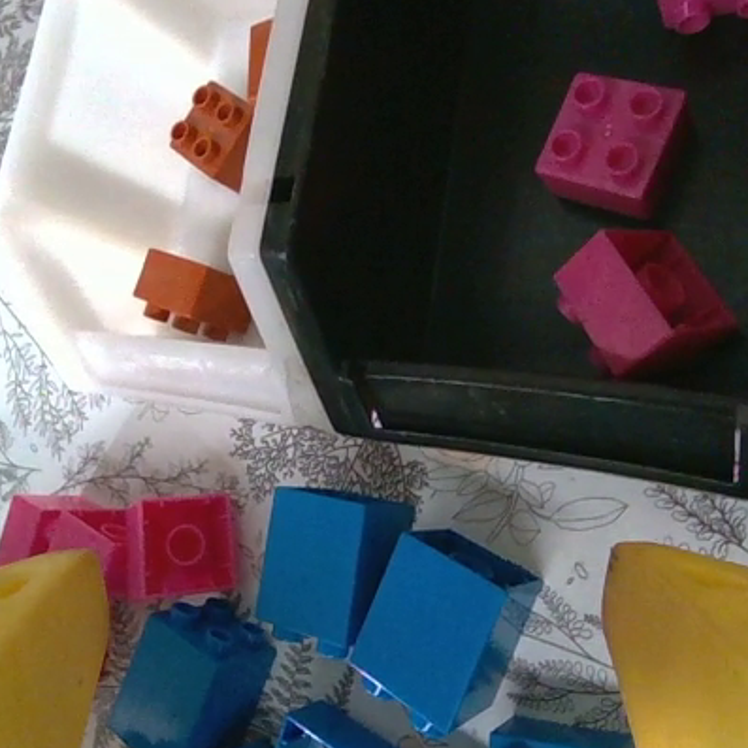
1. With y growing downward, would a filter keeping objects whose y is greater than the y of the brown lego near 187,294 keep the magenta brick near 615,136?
no
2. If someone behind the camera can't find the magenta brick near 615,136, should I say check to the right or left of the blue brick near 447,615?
right
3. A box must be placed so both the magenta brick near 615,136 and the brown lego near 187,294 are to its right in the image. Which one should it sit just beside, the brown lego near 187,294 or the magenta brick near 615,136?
the brown lego
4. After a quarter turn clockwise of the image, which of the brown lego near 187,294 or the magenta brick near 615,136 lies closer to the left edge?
the brown lego
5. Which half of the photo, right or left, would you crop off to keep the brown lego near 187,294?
right
